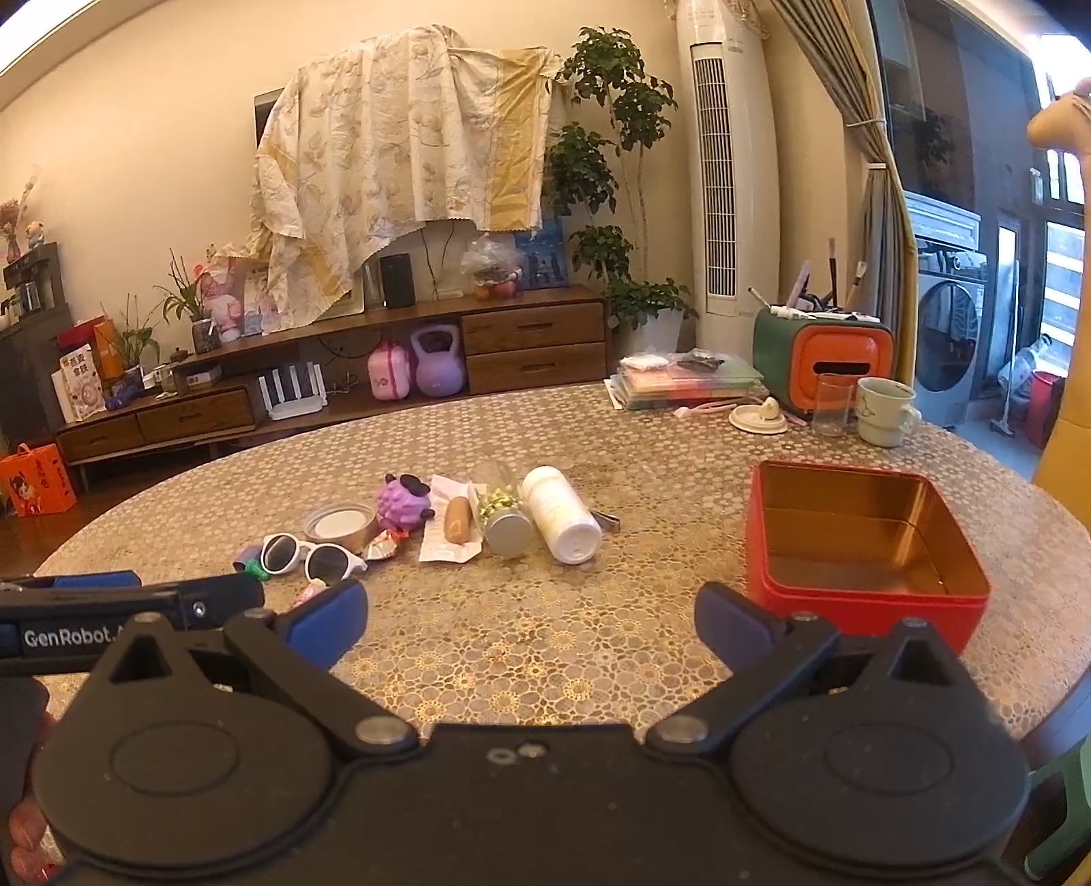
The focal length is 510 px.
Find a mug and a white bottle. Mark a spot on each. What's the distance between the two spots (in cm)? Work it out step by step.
Mug: pixel (888, 416), depth ≈ 54.0 cm
White bottle: pixel (570, 530), depth ≈ 41.0 cm
Gap in the image plane ≈ 44.3 cm
Depth gap = 54.0 - 41.0 = 13.0 cm
Distance = √(gap in the image plane² + depth gap²) = √(44.3² + 13.0²) = 46.2 cm
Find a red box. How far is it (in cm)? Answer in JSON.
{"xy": [865, 548], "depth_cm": 39.7}
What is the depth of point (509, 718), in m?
0.292
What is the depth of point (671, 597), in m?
0.379
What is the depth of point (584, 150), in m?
1.560
